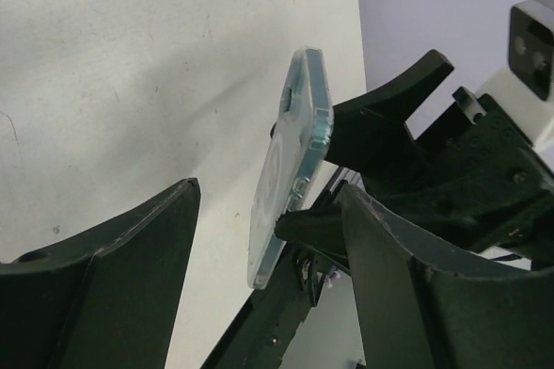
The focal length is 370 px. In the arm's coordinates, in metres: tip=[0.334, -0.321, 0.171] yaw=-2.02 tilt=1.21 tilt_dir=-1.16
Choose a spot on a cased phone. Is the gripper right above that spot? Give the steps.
Cased phone: pixel (292, 172)
Going straight down, the gripper lands at: (56, 160)
Gap right in the picture: about 0.027 m
Gap up in the picture: about 0.003 m
Picture right, in the arm's axes = (cos(yaw), sin(yaw)) = (cos(-2.02), sin(-2.02)) = (-0.434, -0.901)
Picture up, in the arm's axes = (-sin(yaw), cos(yaw)) = (0.901, -0.434)
Move = gap right * picture right + gap up * picture up = 0.027 * (-0.434, -0.901) + 0.003 * (0.901, -0.434) = (-0.009, -0.026) m
Goal = tip + move = (0.334, -0.321) + (-0.009, -0.026) = (0.325, -0.347) m
Distance to move = sqrt((-0.009)^2 + (-0.026)^2) = 0.028 m
Lined up (within 0.02 m)? 0.028 >= 0.02, so no
